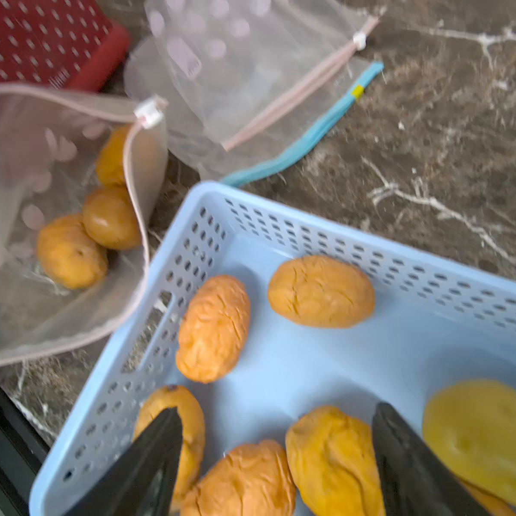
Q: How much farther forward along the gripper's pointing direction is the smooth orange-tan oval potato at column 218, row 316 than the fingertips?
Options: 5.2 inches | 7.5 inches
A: 5.2 inches
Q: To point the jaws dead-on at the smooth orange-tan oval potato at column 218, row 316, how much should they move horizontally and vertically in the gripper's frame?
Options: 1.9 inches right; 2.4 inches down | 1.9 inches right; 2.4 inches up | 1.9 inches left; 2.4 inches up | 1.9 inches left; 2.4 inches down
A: 1.9 inches left; 2.4 inches down
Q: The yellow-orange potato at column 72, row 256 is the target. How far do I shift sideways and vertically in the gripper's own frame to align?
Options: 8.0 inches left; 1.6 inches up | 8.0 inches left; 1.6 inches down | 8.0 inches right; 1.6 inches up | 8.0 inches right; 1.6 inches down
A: 8.0 inches left; 1.6 inches down
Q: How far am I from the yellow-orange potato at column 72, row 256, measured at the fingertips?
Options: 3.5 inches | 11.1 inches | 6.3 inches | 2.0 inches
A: 11.1 inches
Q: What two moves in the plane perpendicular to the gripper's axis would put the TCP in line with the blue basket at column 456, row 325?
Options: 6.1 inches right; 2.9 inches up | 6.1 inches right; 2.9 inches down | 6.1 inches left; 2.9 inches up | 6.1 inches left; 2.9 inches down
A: 6.1 inches right; 2.9 inches down
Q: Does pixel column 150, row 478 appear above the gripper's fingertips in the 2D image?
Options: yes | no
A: no
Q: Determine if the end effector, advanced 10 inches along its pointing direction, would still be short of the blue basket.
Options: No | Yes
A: No
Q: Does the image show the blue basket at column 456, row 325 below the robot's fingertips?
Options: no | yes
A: no
